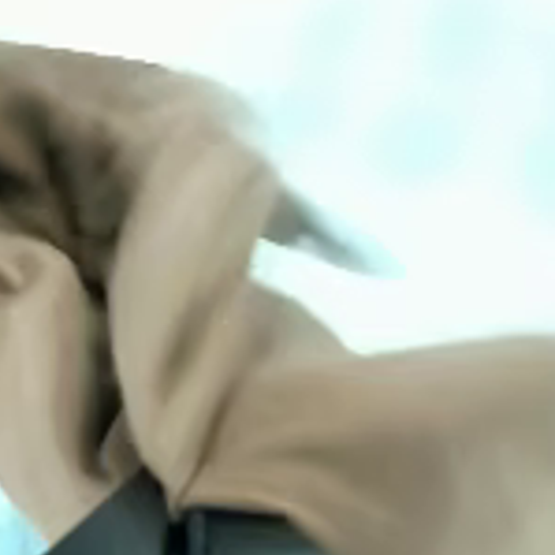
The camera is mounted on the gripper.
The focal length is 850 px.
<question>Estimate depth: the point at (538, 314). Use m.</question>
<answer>Roughly 0.464 m from the viewpoint.</answer>
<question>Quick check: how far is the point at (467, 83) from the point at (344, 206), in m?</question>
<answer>That's roughly 0.094 m.</answer>
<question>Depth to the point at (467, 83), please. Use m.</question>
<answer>0.491 m from the camera.</answer>
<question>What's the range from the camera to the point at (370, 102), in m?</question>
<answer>Roughly 0.514 m.</answer>
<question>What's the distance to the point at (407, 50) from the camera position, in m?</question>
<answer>Depth: 0.508 m.</answer>
